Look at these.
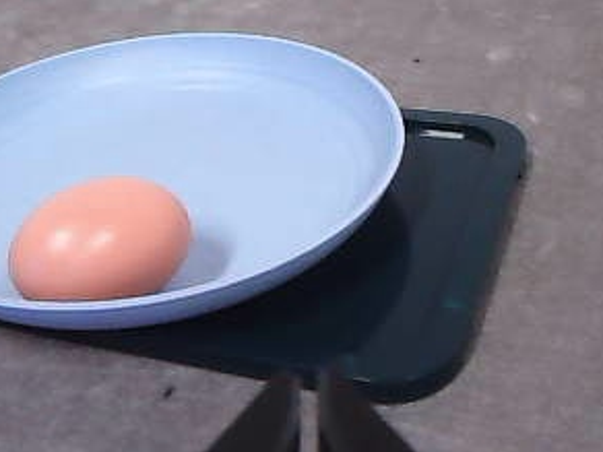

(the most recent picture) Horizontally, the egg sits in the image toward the left.
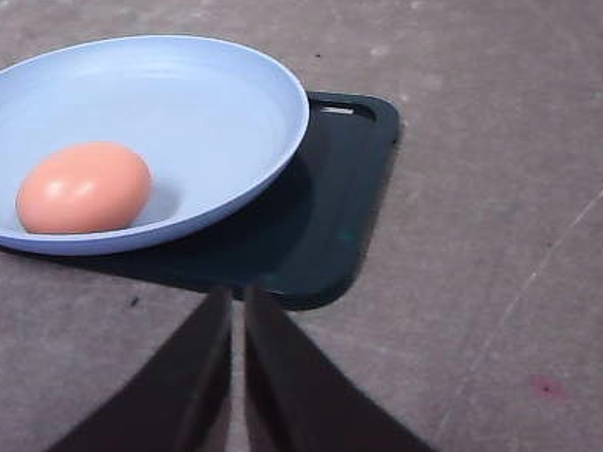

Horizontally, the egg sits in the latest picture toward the left.
